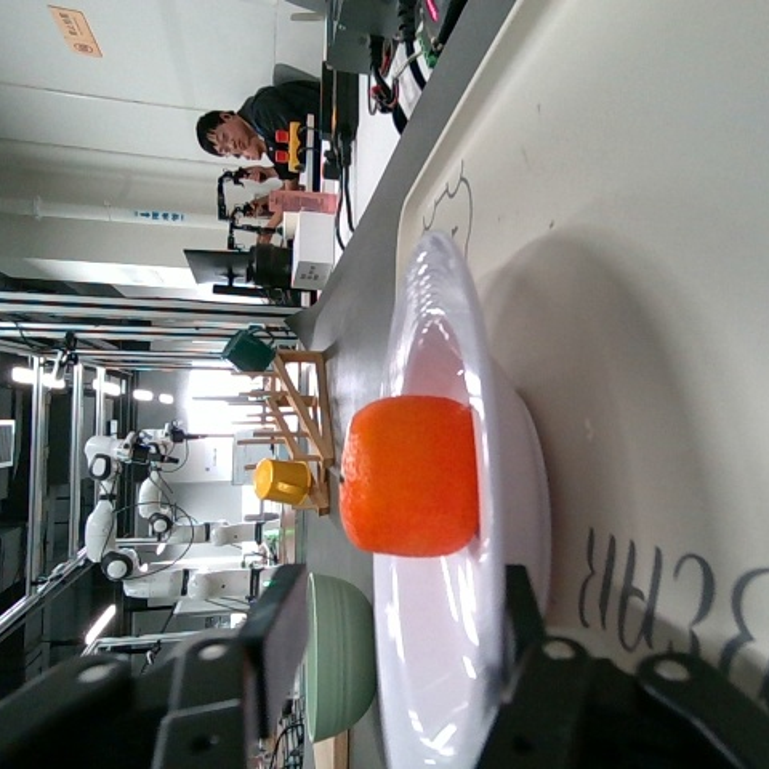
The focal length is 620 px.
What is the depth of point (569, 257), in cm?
19.8
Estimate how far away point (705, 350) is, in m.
0.13
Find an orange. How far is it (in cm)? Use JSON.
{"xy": [410, 495], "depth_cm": 22.9}
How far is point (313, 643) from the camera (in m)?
0.48
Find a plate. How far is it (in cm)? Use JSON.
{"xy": [439, 607], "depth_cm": 27.9}
